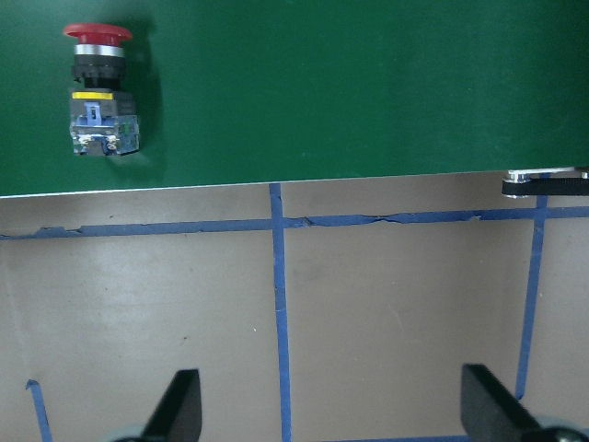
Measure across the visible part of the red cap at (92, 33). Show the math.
Physical span ≈ 4.4 cm
Edges: (63, 31), (131, 36)
Span in the image = √((131 - 63)² + (36 - 31)²) = 68 px
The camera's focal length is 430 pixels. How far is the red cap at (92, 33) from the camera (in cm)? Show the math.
Distance from the camera = focal length · physical span / span in the image = 430 · 4.4 / 68 = 27.8 cm
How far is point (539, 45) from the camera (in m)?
0.28
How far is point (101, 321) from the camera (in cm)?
40.0
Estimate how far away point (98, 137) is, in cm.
26.2
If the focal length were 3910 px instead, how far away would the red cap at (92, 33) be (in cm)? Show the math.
Distance from the camera = focal length · physical span / span in the image = 3910 · 4.4 / 68 = 253.0 cm
